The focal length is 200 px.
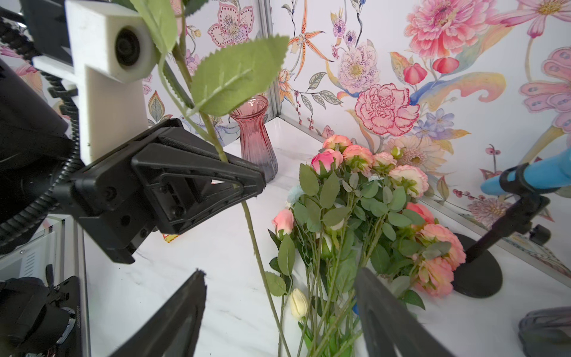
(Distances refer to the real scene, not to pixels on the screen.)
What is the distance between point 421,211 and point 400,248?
9.1 cm

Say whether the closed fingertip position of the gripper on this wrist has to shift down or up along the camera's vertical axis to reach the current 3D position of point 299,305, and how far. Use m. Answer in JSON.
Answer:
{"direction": "down", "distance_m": 0.165}

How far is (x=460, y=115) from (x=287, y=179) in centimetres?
40.4

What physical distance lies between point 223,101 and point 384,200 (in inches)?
16.19

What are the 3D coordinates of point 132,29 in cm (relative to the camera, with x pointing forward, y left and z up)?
(10.4, 7.7, 6.9)

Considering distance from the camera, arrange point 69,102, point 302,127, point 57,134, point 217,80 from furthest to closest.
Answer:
1. point 302,127
2. point 57,134
3. point 69,102
4. point 217,80

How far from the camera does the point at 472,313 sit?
335 millimetres

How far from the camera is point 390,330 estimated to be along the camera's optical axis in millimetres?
69

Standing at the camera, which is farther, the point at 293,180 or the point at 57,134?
the point at 293,180

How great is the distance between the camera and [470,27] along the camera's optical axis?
1.051ft

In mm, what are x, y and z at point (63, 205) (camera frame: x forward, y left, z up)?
(108, 117, -17)

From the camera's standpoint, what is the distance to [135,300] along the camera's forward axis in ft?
1.349

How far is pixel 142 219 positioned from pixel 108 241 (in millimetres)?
20

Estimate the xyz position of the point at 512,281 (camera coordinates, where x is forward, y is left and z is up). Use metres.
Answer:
(0.359, -0.420, -0.185)

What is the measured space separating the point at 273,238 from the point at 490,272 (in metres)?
0.398

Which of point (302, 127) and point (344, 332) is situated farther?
point (302, 127)

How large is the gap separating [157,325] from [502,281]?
0.532 m

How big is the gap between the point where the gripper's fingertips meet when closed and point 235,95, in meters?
0.089

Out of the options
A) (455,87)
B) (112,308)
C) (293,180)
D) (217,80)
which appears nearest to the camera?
(217,80)

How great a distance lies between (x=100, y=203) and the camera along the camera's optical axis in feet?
0.357

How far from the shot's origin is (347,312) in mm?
326

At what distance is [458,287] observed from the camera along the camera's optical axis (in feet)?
1.159

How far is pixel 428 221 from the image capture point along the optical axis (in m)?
0.392

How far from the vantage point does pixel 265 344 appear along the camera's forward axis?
0.339 meters

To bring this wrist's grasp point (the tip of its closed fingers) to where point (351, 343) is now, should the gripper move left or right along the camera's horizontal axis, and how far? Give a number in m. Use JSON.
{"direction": "right", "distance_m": 0.112}

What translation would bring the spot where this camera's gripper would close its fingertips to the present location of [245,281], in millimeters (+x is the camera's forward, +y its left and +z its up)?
(316, 70, -162)
